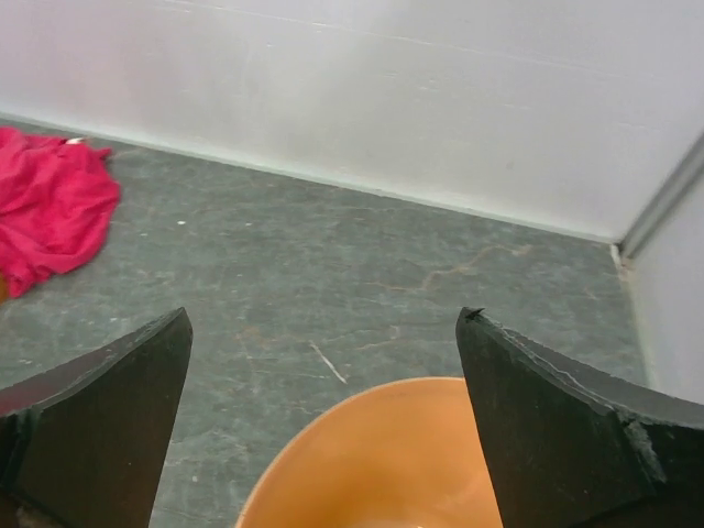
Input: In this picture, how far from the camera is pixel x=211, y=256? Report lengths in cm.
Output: 64.5 centimeters.
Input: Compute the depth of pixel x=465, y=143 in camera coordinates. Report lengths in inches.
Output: I'd estimate 27.3 inches.
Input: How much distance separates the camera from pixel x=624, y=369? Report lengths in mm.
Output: About 589 millimeters from the camera.
